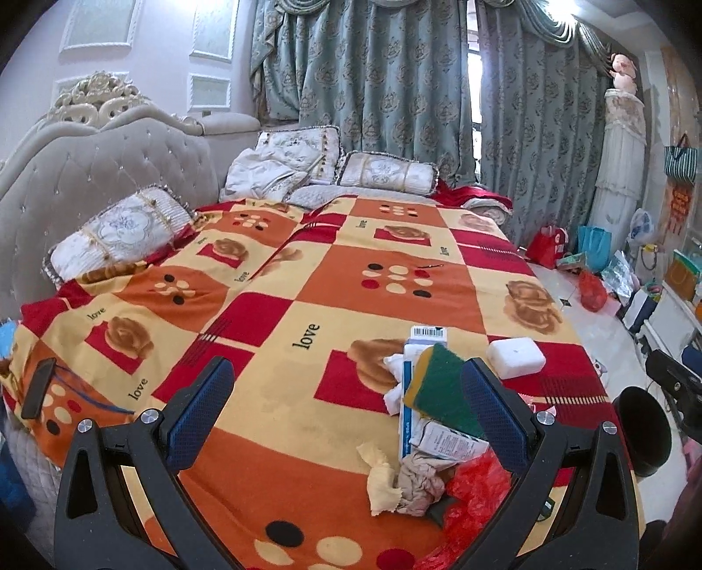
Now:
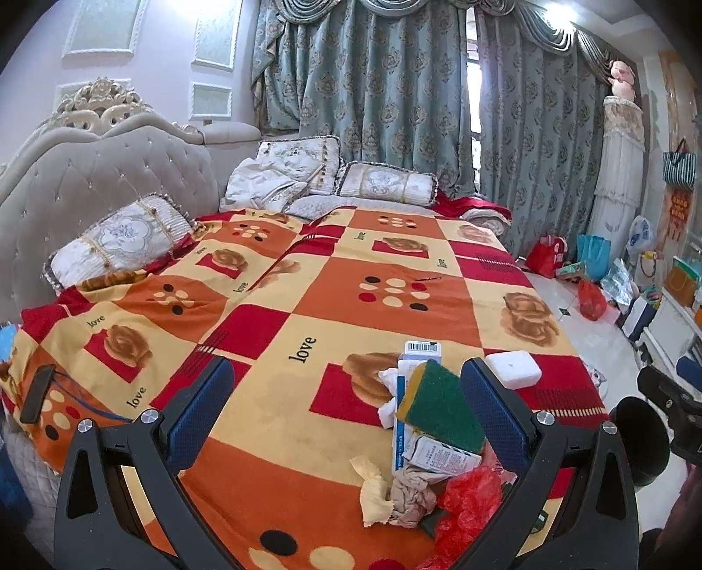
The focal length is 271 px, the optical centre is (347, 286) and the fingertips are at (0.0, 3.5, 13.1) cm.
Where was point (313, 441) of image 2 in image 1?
[319, 429]
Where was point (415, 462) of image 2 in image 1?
[423, 448]
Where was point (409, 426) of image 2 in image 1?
[416, 412]
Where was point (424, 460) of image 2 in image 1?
[432, 446]
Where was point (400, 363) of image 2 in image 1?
[407, 348]
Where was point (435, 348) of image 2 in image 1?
[441, 333]
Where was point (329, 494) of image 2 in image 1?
[336, 483]
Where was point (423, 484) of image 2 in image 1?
[431, 471]
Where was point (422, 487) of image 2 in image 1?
[430, 474]
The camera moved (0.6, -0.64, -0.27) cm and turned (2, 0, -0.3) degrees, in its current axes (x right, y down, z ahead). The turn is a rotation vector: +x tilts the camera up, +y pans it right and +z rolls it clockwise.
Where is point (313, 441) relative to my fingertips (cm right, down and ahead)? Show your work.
Match in image 1: (319, 429)
Lens distortion: too large to triangulate
Depth by eye ≈ 26.2 cm
Right of the camera ≈ -3.8 cm
Down from the camera ≈ 17.1 cm
Offset = (right, down, depth) - fingertips = (-3.8, 17.1, 26.2) - (0.0, 3.5, 13.1) = (-3.8, 13.6, 13.1) cm
Would the fingertips close on that exact spot? no
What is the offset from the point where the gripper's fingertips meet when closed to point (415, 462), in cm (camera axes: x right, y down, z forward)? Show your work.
Match in image 1: (423, 448)
Lens distortion: too large to triangulate
Depth by eye ≈ 19.7 cm
Right of the camera ≈ 6.0 cm
Down from the camera ≈ 15.5 cm
Offset = (right, down, depth) - fingertips = (6.0, 15.5, 19.7) - (0.0, 3.5, 13.1) = (6.0, 12.0, 6.6) cm
Would the fingertips close on that exact spot? no
